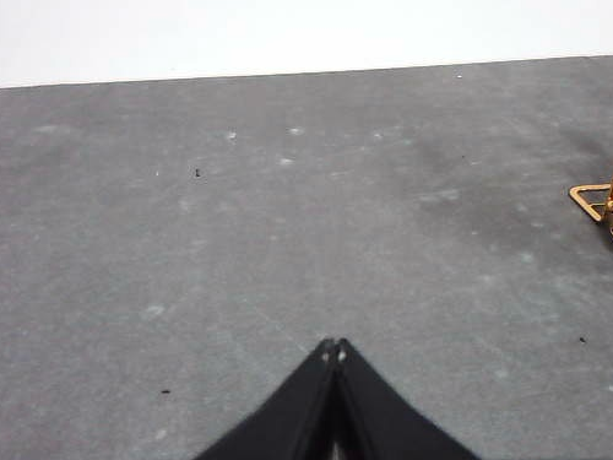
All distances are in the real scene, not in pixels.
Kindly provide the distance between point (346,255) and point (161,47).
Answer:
438 mm
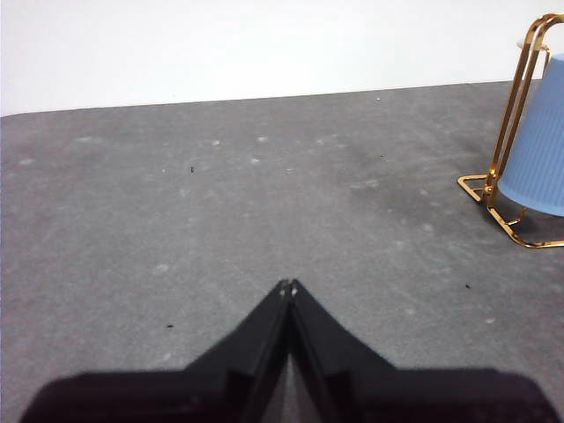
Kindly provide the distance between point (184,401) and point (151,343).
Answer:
236 mm
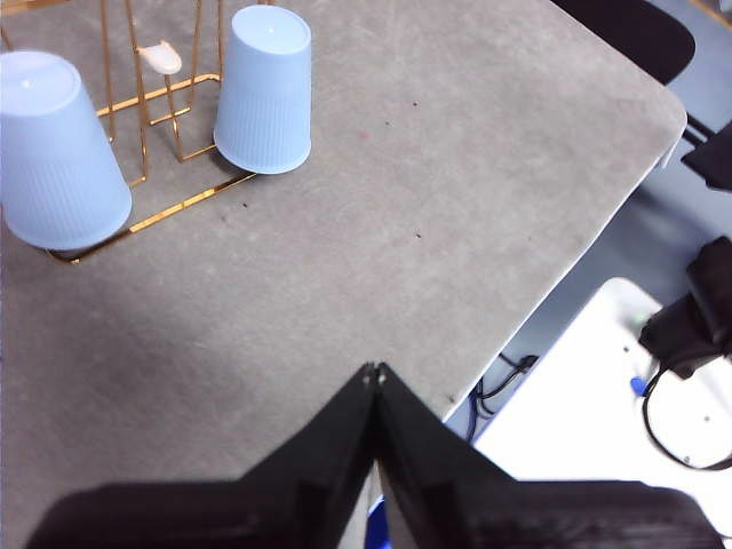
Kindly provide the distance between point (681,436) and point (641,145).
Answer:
391 mm
